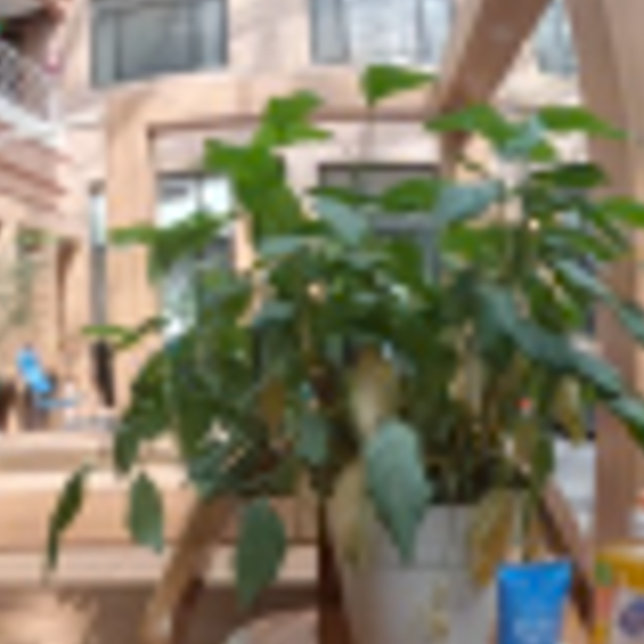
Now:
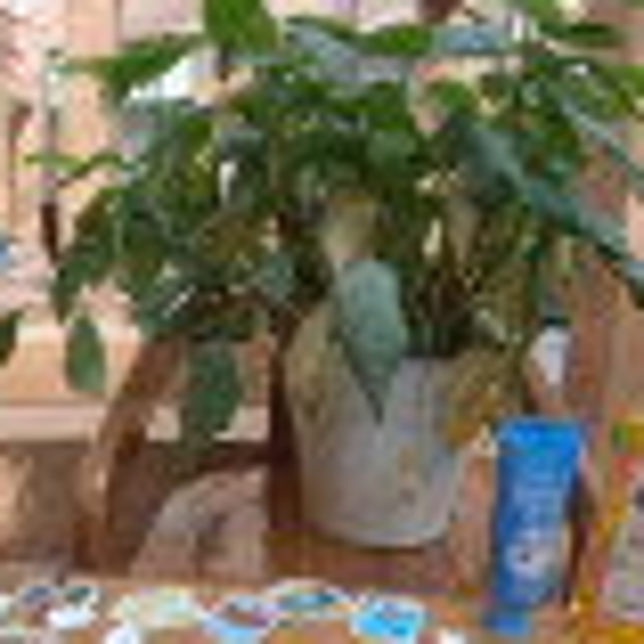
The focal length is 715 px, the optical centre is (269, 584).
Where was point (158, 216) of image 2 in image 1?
[207, 379]
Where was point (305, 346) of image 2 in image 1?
[343, 499]
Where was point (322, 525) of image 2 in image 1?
out of view
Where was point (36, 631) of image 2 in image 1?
out of view
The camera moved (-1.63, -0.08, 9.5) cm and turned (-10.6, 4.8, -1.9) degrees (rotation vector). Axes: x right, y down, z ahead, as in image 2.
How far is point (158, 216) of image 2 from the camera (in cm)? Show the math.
Match in image 1: (207, 379)
Lens distortion: too large to triangulate
Depth ≈ 99.0 cm
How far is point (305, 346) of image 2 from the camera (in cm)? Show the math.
Match in image 1: (343, 499)
Lens distortion: too large to triangulate
Depth ≈ 81.5 cm
